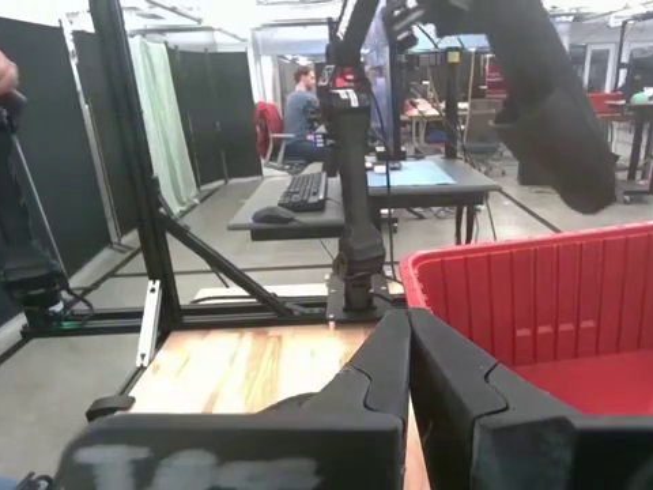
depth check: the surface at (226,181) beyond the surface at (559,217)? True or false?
True.
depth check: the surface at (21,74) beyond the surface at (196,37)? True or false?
False.
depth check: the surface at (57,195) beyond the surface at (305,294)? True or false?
True.
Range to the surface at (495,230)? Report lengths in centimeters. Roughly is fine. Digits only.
337
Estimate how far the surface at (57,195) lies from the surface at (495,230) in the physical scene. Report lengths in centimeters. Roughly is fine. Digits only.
323
